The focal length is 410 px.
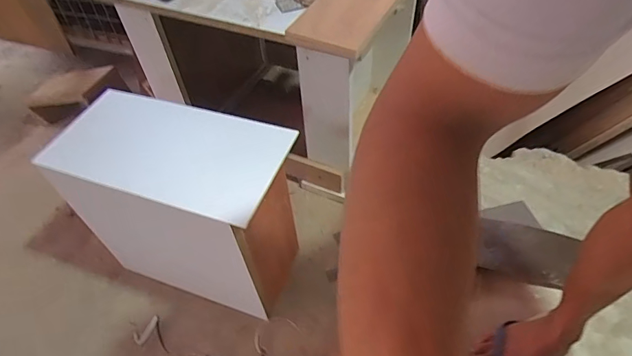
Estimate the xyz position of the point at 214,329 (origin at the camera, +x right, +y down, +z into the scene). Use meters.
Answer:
(-0.228, 0.340, 0.932)

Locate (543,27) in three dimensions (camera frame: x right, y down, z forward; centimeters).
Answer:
(10.1, -6.6, 18.4)

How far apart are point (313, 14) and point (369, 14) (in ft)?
0.348

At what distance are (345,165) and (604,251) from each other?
0.584 metres

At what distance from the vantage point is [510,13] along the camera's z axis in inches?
7.30

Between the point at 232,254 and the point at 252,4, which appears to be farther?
the point at 252,4

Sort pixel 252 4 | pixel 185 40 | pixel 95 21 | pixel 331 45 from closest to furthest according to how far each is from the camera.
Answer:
pixel 331 45, pixel 252 4, pixel 185 40, pixel 95 21

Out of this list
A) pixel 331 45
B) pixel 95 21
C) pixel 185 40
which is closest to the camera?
pixel 331 45

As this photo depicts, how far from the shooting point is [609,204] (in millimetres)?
1088

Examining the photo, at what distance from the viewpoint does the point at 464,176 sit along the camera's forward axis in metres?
0.226

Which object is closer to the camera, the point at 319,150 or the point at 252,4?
the point at 252,4

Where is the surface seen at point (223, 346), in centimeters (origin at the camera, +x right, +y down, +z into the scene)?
(-20.2, 36.8, 90.8)

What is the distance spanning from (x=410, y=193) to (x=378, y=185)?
1.9 cm

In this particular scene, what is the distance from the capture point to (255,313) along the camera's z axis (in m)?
0.917

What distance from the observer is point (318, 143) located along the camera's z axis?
102.8 cm

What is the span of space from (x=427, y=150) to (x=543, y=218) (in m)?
1.009

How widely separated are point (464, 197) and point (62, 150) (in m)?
0.756

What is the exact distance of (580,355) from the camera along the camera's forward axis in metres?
0.850

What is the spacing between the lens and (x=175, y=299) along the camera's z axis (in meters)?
0.993

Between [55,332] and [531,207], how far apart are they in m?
1.242

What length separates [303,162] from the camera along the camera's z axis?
1115 millimetres

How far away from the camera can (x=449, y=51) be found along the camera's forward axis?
0.680ft

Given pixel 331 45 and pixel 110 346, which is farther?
pixel 110 346
